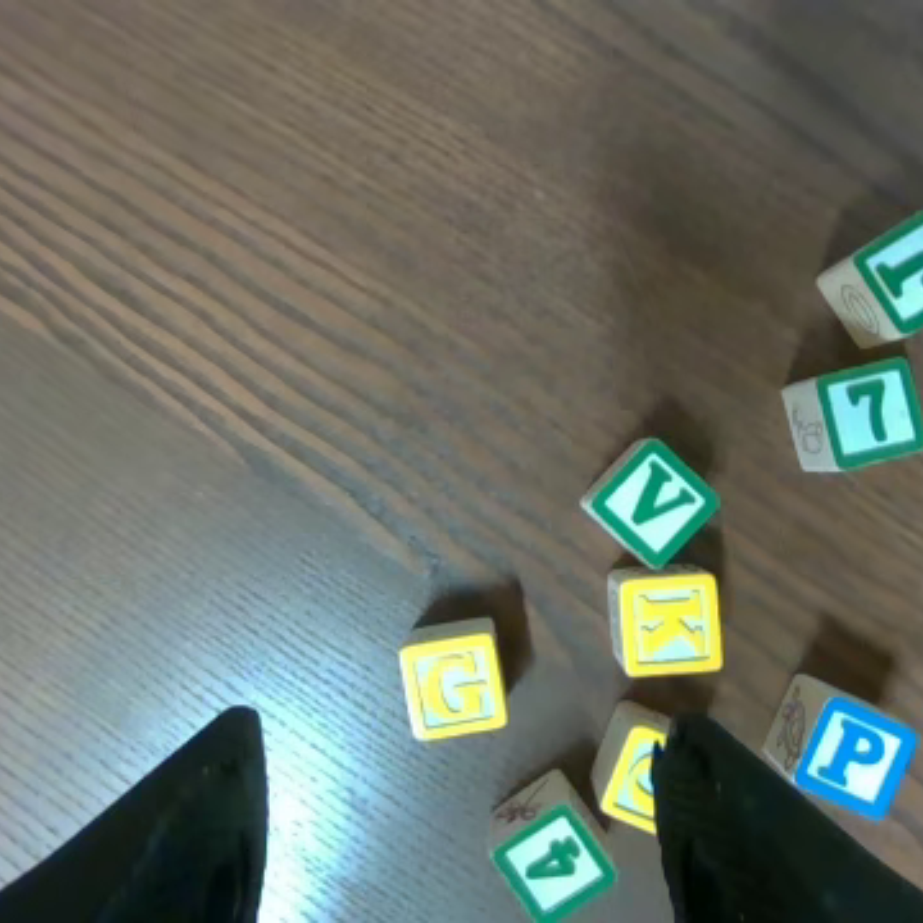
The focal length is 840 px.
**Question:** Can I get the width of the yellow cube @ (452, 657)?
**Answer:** 0.03 m.

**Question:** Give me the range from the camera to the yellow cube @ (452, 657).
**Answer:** 0.26 m.

